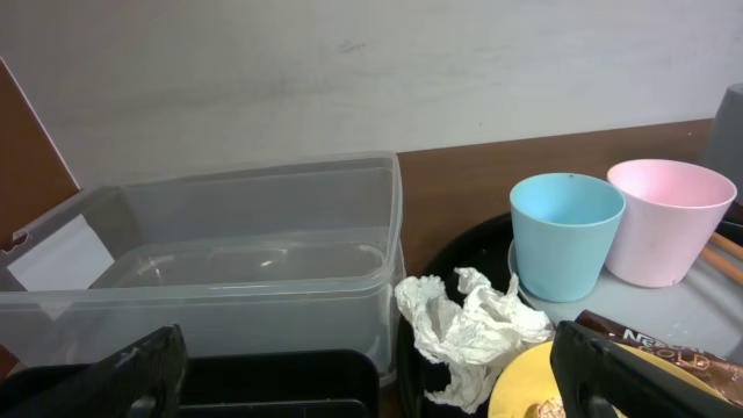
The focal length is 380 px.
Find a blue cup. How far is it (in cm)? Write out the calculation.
Location: (565, 204)
Edges: (567, 173), (567, 301)
Apparent size = 301 - 173 = 128 px
Real size: about 10.1 cm
Distance = focal length * real size / apparent size = 380 * 10.1 / 128 = 30.0 cm
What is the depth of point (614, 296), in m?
0.302
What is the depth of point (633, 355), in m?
0.073
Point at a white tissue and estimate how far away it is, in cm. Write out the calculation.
Location: (473, 337)
Edges: (420, 351), (544, 313)
Apparent size = sqrt((544 - 420)^2 + (351 - 313)^2) = 130 px
Real size: about 8.7 cm
Distance = focal length * real size / apparent size = 380 * 8.7 / 130 = 25.4 cm
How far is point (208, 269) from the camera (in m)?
0.404
